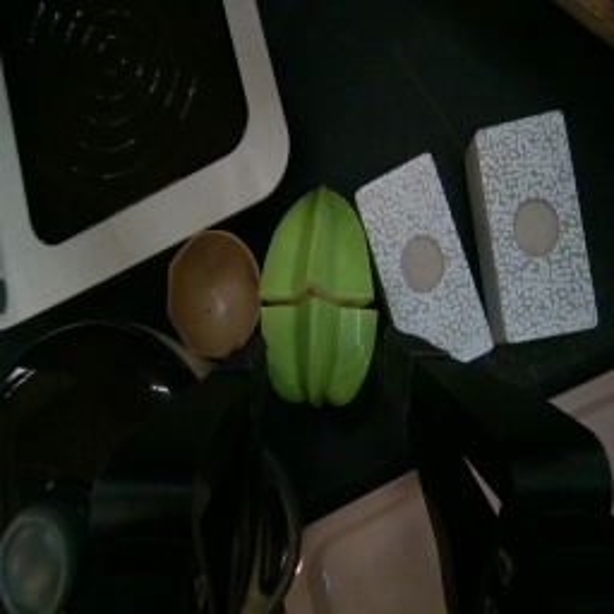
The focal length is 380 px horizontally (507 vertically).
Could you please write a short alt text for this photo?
A gripper reaches over a dark surface toward a green ridged fruit, beside a brown bowl and two speckled blocks.
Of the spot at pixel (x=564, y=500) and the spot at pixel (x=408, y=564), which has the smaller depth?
spot at pixel (x=564, y=500)
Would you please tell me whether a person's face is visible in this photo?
No, there is no face visible in this photo.
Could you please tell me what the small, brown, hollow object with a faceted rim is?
It looks like a small brown bowl.
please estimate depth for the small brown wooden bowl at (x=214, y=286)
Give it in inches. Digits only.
6.9
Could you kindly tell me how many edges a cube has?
12 edges
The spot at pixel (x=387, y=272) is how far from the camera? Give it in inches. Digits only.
6.1
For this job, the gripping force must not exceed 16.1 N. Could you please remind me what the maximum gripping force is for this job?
16.1 N
